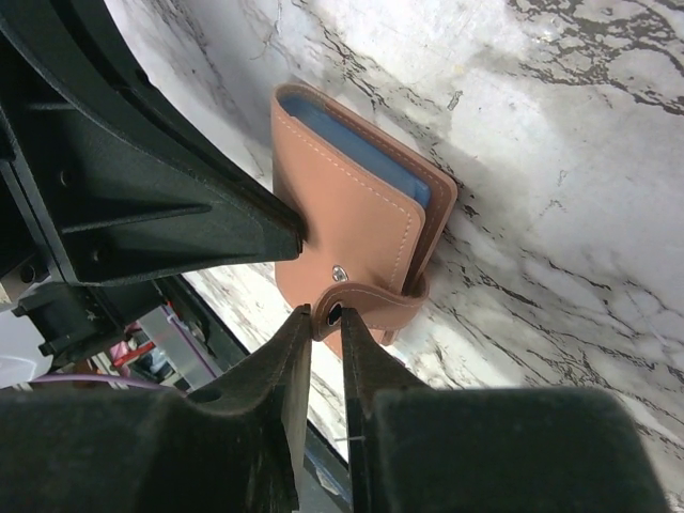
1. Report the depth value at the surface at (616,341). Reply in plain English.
Maybe 120 millimetres.
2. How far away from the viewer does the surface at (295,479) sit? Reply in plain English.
The depth is 90 millimetres.
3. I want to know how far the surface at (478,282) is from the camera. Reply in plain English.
The surface at (478,282) sits about 146 millimetres away.
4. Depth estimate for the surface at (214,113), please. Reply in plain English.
215 millimetres.
